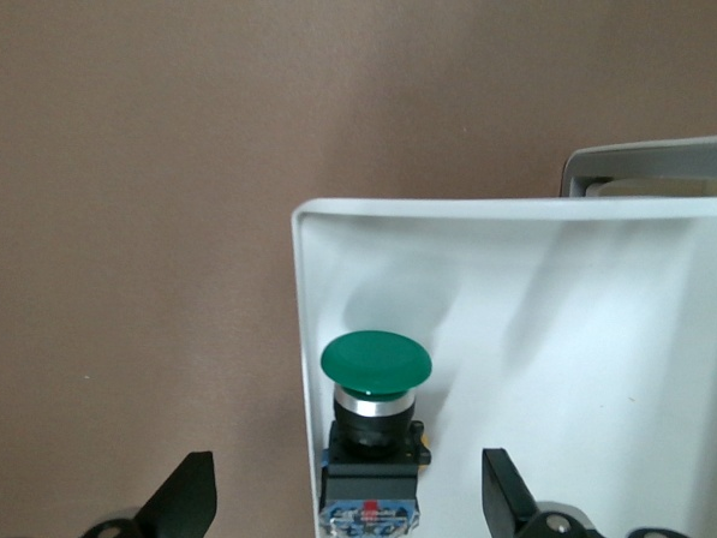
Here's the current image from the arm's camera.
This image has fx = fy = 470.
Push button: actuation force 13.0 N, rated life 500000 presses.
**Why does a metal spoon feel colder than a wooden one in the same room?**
Metal conducts heat away from your hand faster than wood does.

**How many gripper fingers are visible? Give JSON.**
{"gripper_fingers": 2}

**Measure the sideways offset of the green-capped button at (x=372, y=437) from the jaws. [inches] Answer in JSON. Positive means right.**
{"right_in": 0.3}

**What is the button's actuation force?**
13.0 N

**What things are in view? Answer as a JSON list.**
["push button", "white tray", "gripper fingers", "grey handle-like object", "brown surface"]

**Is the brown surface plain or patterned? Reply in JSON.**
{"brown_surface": "plain"}

